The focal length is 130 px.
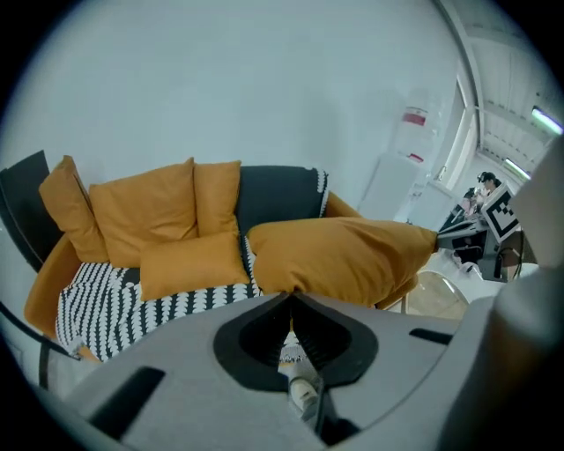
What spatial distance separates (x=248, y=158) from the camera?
21.65 inches

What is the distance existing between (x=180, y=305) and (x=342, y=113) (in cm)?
104.9

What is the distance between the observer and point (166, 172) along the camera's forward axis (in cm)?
34.4

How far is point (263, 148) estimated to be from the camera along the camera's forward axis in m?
0.545

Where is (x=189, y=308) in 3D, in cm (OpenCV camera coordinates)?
(-29.6, 25.8, 32.4)

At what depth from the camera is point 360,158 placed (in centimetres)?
70.4

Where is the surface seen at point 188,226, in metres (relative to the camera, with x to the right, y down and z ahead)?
(-0.364, 0.003, 0.438)

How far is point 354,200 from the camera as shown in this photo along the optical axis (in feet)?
2.957

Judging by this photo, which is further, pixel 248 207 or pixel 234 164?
pixel 248 207

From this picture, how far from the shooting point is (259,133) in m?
0.500

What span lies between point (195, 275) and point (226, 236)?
0.159 meters

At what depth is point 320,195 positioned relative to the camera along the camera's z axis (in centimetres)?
66.6

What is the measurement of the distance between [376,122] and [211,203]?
0.976 metres

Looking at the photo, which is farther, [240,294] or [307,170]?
[307,170]

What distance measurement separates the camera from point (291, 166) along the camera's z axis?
0.593m

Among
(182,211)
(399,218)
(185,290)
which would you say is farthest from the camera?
(399,218)

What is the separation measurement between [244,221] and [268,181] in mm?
212
